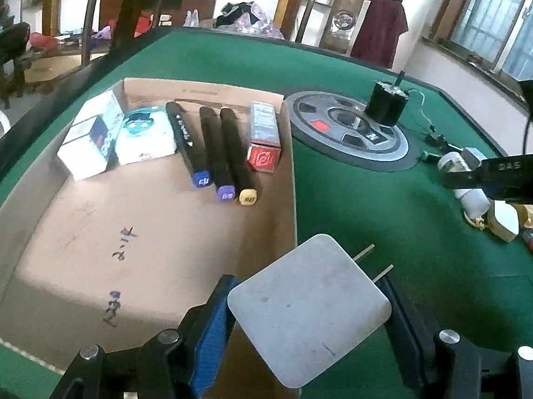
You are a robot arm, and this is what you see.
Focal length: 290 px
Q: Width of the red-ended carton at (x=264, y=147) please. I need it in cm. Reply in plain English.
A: The estimated width of the red-ended carton at (x=264, y=147) is 2.6 centimeters.
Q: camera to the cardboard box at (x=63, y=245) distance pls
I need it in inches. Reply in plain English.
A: Relative to the camera, the cardboard box at (x=63, y=245) sits at a depth of 5.6 inches.
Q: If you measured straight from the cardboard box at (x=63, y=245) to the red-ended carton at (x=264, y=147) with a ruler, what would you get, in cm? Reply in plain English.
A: The vector from the cardboard box at (x=63, y=245) to the red-ended carton at (x=264, y=147) has a length of 18.0 centimeters.
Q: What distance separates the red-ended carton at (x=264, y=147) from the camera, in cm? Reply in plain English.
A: The depth of the red-ended carton at (x=264, y=147) is 23.7 centimeters.
